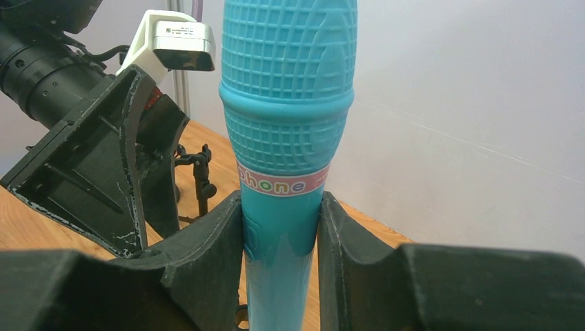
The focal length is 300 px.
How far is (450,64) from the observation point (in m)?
0.46

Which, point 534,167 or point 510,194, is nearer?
point 534,167

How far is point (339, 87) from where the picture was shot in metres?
0.09

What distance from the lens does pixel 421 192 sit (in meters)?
0.56

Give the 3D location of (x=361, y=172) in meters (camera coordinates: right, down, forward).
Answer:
(0.153, 0.018, 0.633)

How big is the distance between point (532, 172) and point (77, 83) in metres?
0.57

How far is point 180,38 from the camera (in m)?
0.22

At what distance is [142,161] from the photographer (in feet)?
0.89

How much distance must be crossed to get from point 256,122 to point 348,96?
2.9cm

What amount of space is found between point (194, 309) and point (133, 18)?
0.86 meters

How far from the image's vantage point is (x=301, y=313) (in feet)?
0.50

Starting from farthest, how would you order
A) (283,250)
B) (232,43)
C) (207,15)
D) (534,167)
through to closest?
1. (207,15)
2. (534,167)
3. (283,250)
4. (232,43)

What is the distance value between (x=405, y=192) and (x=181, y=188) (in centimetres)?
48.0

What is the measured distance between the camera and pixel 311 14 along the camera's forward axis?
7.4 cm

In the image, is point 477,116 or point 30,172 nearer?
point 30,172

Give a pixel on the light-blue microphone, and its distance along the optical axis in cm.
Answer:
(286,125), 8.6 cm

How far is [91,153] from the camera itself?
0.590 feet

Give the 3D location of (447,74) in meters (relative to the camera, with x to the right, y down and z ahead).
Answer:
(0.252, -0.142, 0.470)
